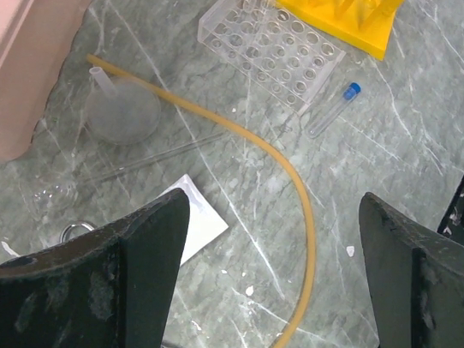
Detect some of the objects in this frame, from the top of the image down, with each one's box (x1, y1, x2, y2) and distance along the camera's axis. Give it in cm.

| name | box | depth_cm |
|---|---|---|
| clear plastic funnel | [85, 68, 161, 145] | 33.8 |
| blue-capped test tube | [307, 82, 361, 138] | 39.2 |
| clear glass stirring rod | [76, 133, 227, 184] | 33.6 |

